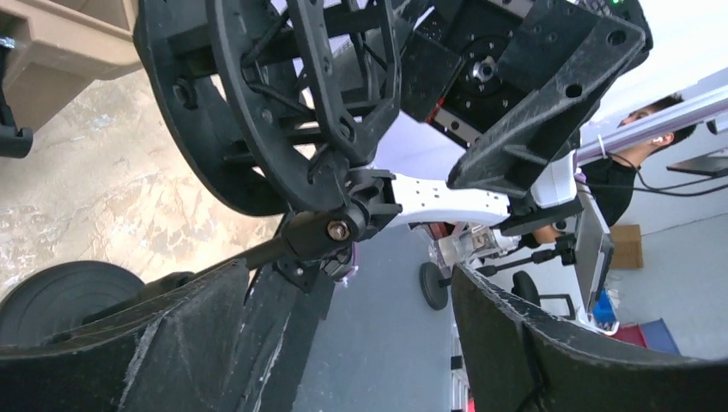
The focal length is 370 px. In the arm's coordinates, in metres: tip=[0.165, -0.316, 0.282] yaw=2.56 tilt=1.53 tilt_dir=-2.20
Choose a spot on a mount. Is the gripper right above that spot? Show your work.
Mount: pixel (283, 112)
Going straight down, the gripper lands at: (77, 376)
Gap right in the picture ~ -0.062 m, ignoring height (the point only appears right of the landing spot because of the viewpoint)
Gap up in the picture ~ 0.013 m
Picture right, in the arm's axes = (cos(yaw), sin(yaw)) = (cos(2.56), sin(2.56)) = (-0.836, 0.549)
Picture up, in the arm's axes = (-sin(yaw), cos(yaw)) = (-0.549, -0.836)
Move = gap right * picture right + gap up * picture up = -0.062 * (-0.836, 0.549) + 0.013 * (-0.549, -0.836) = (0.045, -0.045) m
Target = tip + move = (0.165, -0.316) + (0.045, -0.045) = (0.210, -0.361) m
Length of the move = sqrt(0.045**2 + (-0.045)**2) = 0.064 m
Lined up (within 0.02 m)? 0.064 >= 0.02, so no
